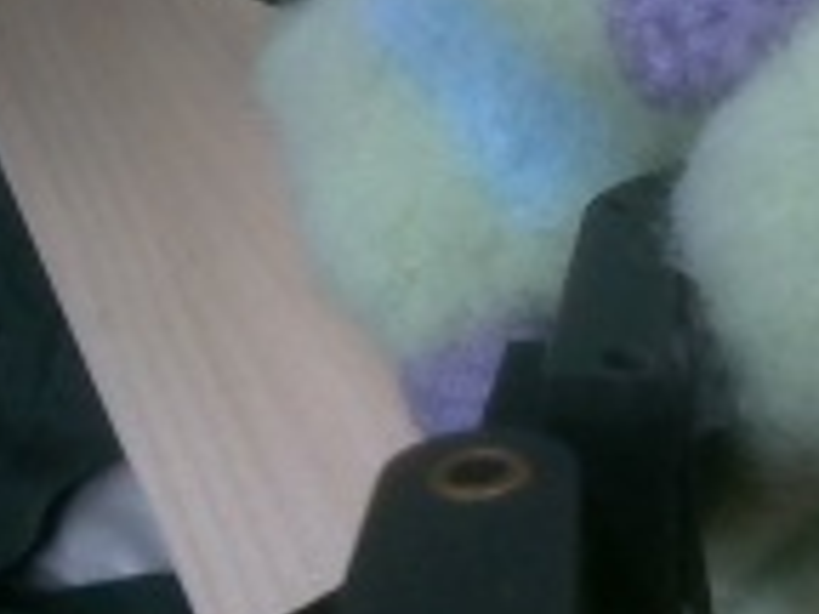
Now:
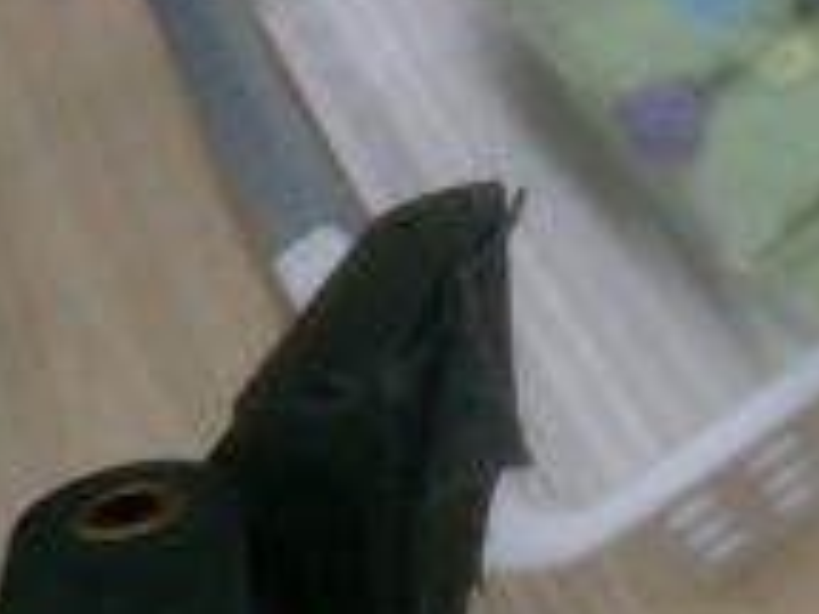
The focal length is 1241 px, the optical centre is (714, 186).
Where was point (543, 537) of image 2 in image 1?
out of view
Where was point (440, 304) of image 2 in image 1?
on the gripper
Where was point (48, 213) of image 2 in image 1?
out of view
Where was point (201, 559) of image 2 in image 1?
on the gripper
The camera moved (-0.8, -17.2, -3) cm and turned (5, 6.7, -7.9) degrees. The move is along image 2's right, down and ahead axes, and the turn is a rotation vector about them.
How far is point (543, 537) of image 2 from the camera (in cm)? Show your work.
In image 1: out of view, so can't triangulate
Depth ≈ 15.4 cm
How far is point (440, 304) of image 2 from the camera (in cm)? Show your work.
In image 1: it moves with the camera, so can't triangulate
Depth ≈ 8.1 cm
